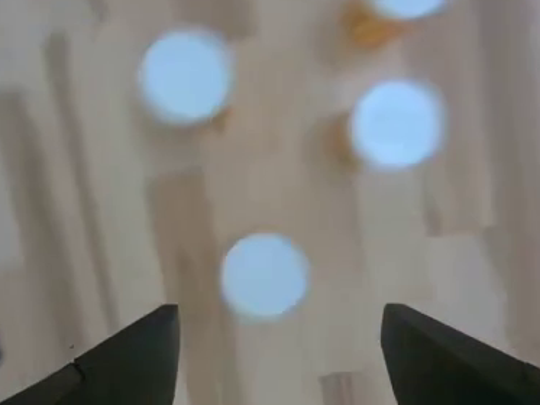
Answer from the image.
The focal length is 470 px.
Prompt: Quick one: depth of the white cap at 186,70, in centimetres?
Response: 23.3

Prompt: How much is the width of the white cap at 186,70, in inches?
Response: 1.8

